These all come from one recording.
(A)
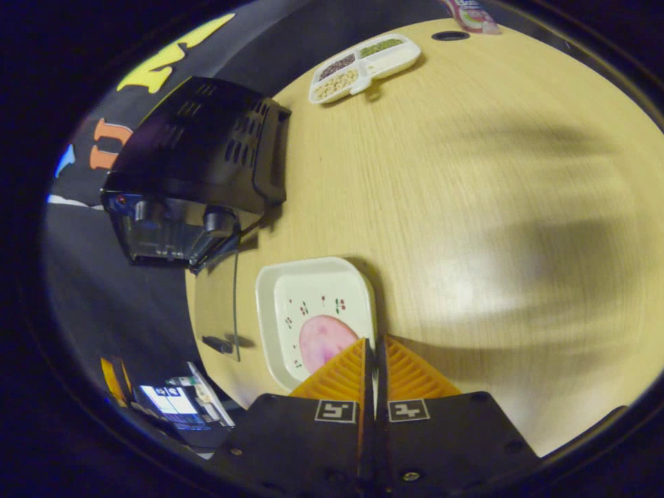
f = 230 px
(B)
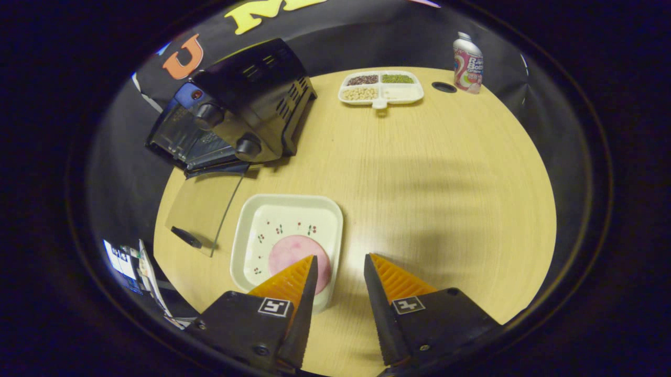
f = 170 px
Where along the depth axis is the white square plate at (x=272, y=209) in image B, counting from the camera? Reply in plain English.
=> As far as I can tell, the white square plate at (x=272, y=209) in image B is 20.2 cm from the camera.
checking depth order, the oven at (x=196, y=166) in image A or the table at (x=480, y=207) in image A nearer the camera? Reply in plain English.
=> When the oven at (x=196, y=166) in image A and the table at (x=480, y=207) in image A are compared by distance to the camera, the closer is the table.
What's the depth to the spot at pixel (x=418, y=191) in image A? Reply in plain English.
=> The distance between the lens and the spot at pixel (x=418, y=191) in image A is 12.8 cm.
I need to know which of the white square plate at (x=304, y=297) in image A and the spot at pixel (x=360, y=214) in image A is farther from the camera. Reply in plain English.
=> Measured from the camera, the farther of the white square plate at (x=304, y=297) in image A and the spot at pixel (x=360, y=214) in image A is the white square plate at (x=304, y=297) in image A.
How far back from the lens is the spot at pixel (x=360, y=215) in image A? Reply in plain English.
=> The scene depth at the spot at pixel (x=360, y=215) in image A is 15.9 cm.
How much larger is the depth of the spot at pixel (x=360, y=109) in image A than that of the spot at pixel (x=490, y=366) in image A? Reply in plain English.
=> The spot at pixel (x=360, y=109) in image A sits deeper in the scene than the spot at pixel (x=490, y=366) in image A, by 8.7 cm.
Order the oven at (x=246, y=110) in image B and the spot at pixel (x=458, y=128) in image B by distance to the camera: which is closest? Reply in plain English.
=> Measured from the camera, the closer of the oven at (x=246, y=110) in image B and the spot at pixel (x=458, y=128) in image B is the oven at (x=246, y=110) in image B.
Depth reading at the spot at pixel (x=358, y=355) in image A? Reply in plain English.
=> The spot at pixel (x=358, y=355) in image A sits 11.7 cm from the camera.
